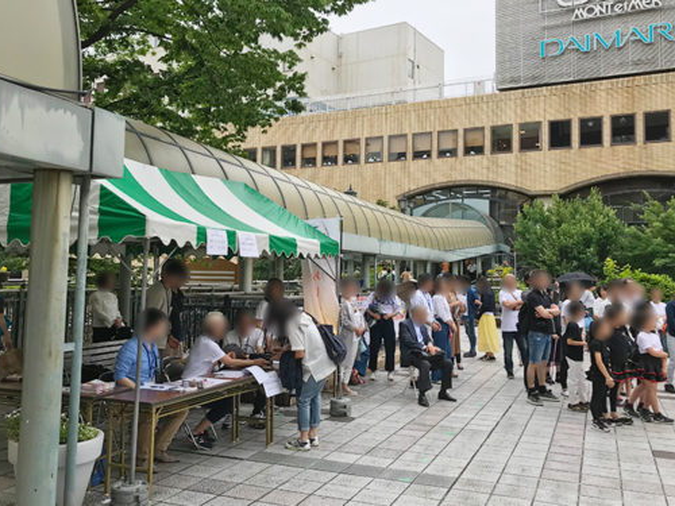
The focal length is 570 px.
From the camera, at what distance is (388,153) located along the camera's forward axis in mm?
42779

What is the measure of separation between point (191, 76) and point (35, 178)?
8.41 metres

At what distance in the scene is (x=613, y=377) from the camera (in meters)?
7.97

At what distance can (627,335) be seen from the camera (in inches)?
326

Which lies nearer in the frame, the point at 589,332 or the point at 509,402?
the point at 589,332

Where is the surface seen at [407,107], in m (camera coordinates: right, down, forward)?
(5.13, -10.79, 42.18)

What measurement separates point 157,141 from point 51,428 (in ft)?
25.2

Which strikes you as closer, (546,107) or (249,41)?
(249,41)

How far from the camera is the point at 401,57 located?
59815mm

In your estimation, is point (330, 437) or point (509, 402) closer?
point (330, 437)

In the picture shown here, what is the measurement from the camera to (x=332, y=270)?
9000mm

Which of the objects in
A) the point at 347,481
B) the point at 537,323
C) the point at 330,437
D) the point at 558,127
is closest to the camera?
the point at 347,481

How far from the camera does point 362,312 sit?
10622mm

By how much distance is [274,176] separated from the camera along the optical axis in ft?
48.7

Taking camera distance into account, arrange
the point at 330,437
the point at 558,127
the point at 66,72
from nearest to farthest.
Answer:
the point at 66,72 < the point at 330,437 < the point at 558,127

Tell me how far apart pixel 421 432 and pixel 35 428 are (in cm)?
513

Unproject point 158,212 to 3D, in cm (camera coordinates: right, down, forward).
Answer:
(-182, -41, 573)

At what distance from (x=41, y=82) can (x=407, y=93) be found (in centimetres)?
5019

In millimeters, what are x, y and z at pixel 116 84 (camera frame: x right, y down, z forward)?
(-4699, -3592, 12003)

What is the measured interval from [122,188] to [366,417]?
4.74m

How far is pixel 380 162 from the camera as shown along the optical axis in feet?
141

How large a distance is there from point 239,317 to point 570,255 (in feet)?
79.0

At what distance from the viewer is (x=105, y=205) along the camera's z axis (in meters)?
5.46
